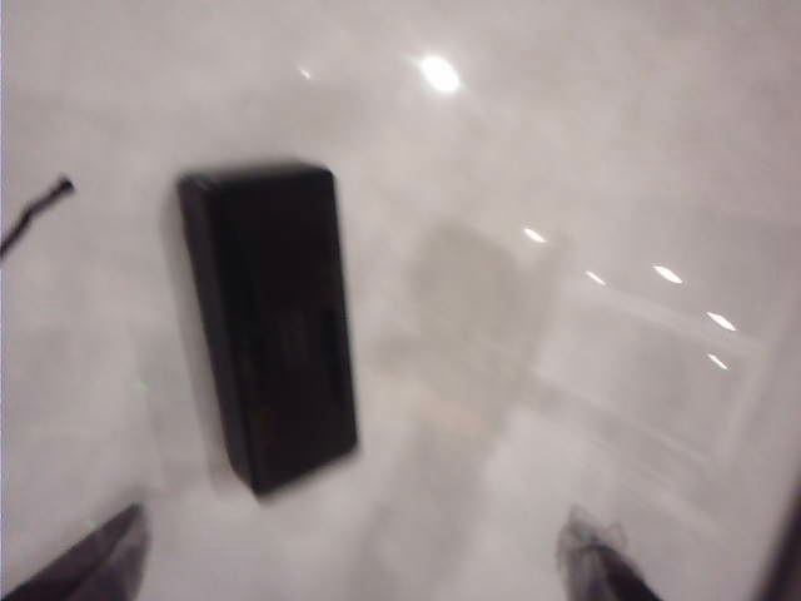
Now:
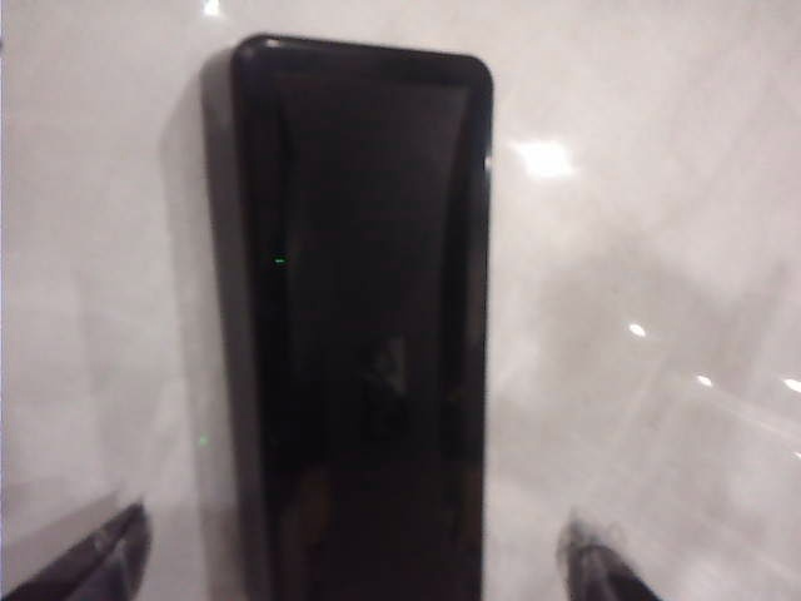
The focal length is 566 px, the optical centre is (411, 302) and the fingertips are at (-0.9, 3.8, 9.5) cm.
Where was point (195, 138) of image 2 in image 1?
[178, 225]
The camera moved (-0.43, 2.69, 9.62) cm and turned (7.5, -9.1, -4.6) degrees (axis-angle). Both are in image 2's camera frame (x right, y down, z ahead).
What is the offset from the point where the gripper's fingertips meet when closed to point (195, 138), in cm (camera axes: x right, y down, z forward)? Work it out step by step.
Match in image 1: (178, 225)
Lens distortion: small
Corrected for the turn = (178, 225) rotated by (-7.5, 9.1, 4.6) degrees = (283, 288)
Shift in y = 288 - 138 = 150 px
Pixels from centre = 288 - 302 = -14 px
Depth = (focal length * move down - pixels from centre * move ahead) / shift = (566 * 2.69 - (-14) * 9.62) / 150 = (1522.54 - (-134.68)) / 150 = 1657.22 / 150 = 11.0 cm
Right of the camera = (x - centre x) * depth / focal length = (195 - 411) * 11.0 / 566 = -4.2 cm
Down from the camera = (y - centre y) * depth / focal length = (138 - 302) * 11.0 / 566 = -3.2 cm
Offset = (right, down, depth) - fingertips = (-4.2, -3.2, 11.0) - (-0.9, 3.8, 9.5) = (-3.3, -7.0, 1.5) cm
Would the fingertips close on that exact spot? no
